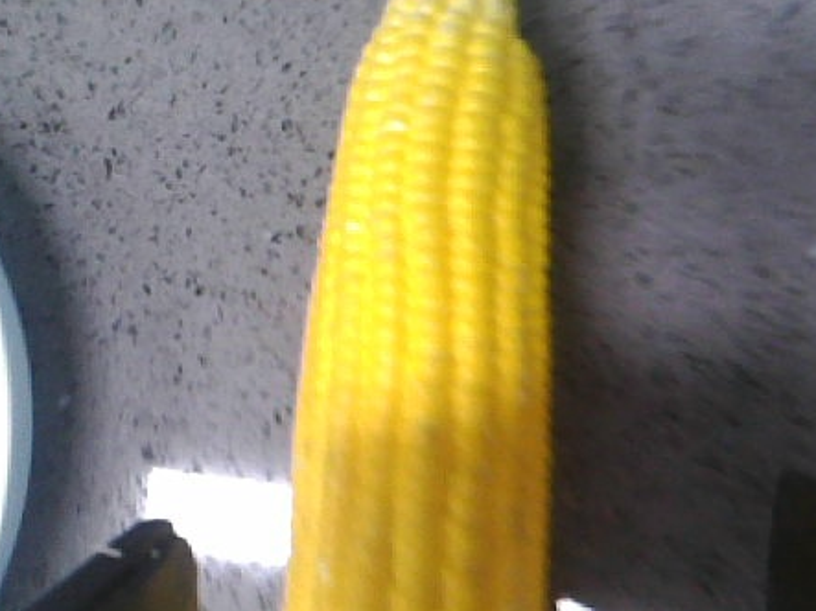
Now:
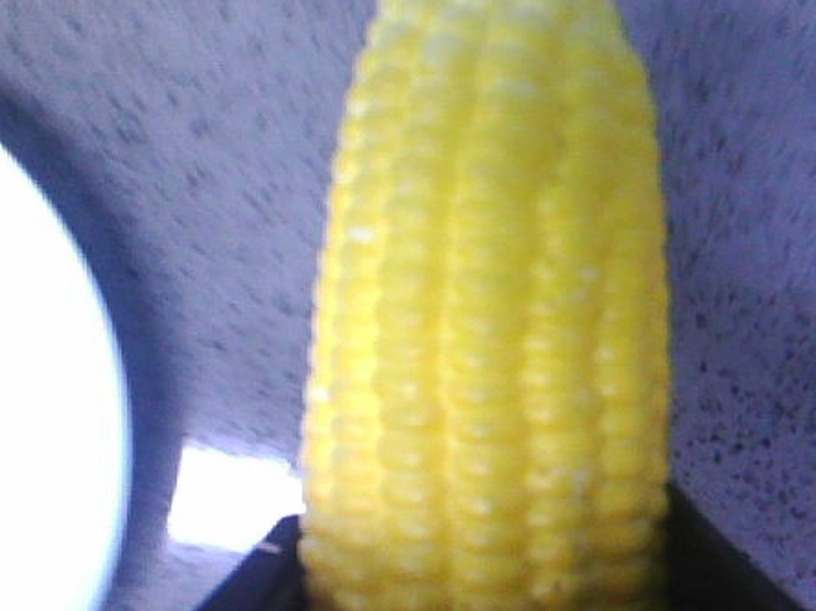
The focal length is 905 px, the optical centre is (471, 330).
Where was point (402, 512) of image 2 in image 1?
moved
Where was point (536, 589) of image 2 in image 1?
moved
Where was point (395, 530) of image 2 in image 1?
moved
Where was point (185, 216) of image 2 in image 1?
[102, 201]
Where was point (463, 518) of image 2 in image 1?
moved
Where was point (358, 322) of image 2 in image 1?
moved
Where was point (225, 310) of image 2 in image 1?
[140, 293]
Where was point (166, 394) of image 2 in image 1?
[84, 382]
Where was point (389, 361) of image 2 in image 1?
moved
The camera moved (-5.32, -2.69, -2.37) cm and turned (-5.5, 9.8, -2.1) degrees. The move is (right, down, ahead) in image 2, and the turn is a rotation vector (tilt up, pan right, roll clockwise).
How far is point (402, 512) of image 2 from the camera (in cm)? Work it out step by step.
In image 1: it moved, so can't triangulate
Depth ≈ 8.7 cm
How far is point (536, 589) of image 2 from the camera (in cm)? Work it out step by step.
In image 1: it moved, so can't triangulate
Depth ≈ 8.7 cm
